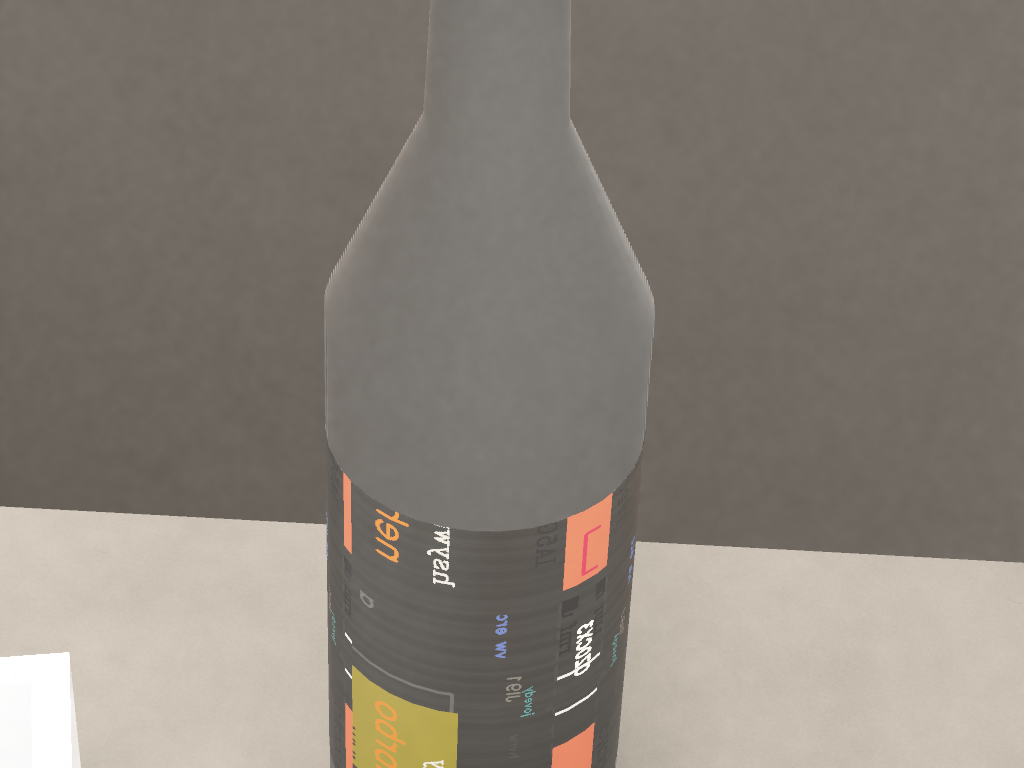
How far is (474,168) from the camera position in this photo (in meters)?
0.582

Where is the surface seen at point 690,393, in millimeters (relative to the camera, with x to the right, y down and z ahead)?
(76, 4, 1161)

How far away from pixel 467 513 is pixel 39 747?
130 mm

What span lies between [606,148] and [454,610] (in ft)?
1.538

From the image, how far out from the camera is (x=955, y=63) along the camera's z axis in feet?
3.438

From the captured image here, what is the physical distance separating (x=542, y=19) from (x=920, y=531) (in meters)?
0.681

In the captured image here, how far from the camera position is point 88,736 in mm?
770

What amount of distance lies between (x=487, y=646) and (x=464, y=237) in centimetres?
11.0

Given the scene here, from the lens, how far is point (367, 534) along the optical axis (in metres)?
0.637

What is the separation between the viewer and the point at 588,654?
2.173 feet

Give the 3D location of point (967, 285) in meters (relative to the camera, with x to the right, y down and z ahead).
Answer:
(0.186, -0.040, 1.117)

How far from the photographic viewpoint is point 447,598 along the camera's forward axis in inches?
25.04

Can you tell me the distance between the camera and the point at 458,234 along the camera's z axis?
587 mm

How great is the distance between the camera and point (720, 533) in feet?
3.977

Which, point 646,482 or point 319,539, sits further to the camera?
point 646,482

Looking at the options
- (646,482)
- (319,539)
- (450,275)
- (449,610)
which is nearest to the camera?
(450,275)

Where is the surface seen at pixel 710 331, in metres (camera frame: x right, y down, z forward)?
(0.083, -0.022, 1.138)

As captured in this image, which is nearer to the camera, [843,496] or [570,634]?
[570,634]

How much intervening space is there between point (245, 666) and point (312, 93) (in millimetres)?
340

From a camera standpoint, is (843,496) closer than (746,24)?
No

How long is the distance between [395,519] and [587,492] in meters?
0.044

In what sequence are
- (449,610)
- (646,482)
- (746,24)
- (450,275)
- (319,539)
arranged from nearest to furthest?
(450,275) < (449,610) < (319,539) < (746,24) < (646,482)

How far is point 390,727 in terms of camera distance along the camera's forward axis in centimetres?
67.2
